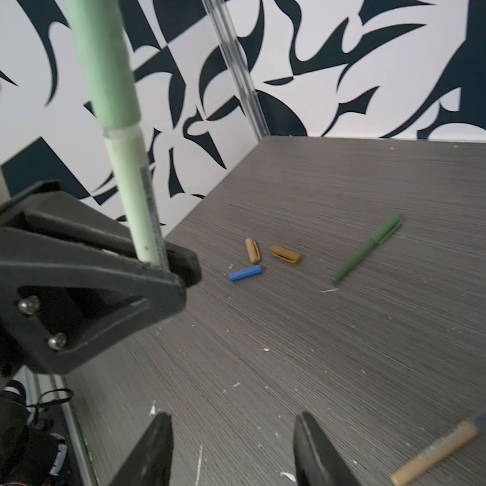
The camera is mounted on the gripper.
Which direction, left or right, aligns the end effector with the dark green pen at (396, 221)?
Right.

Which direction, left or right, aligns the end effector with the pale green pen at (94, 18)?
Left.

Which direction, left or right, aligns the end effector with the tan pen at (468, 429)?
Right.

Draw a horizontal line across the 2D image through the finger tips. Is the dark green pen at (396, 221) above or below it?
Above.

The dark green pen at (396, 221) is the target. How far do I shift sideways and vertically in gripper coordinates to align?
0.239 metres right, 0.056 metres down.

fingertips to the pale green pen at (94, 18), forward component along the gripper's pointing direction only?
0.029 metres.

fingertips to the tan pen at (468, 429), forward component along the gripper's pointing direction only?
0.098 metres.

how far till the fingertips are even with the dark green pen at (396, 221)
0.336 metres.

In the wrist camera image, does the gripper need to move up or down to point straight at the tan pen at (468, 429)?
Down.

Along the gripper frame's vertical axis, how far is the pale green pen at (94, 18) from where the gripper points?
0.105 metres up.

